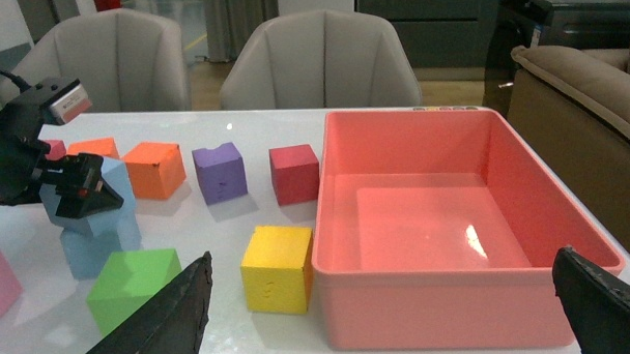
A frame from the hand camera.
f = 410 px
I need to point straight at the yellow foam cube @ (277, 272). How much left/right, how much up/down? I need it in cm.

Move 6.0 centimeters to the left and 20.3 centimeters down to align with the yellow foam cube @ (277, 272).

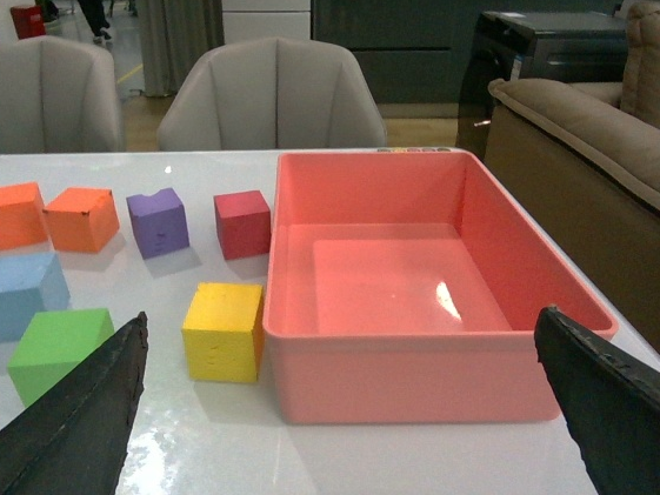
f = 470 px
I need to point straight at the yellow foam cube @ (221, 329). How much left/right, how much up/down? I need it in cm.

Move 5.9 centimeters to the left and 19.7 centimeters down to align with the yellow foam cube @ (221, 329).

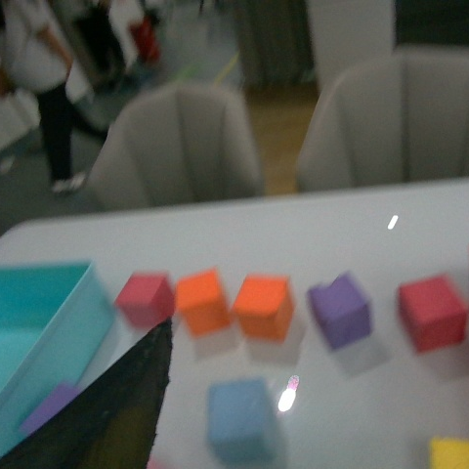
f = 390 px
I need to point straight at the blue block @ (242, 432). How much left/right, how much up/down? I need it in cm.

Move 4.1 centimeters to the left and 26.8 centimeters down to align with the blue block @ (242, 432).

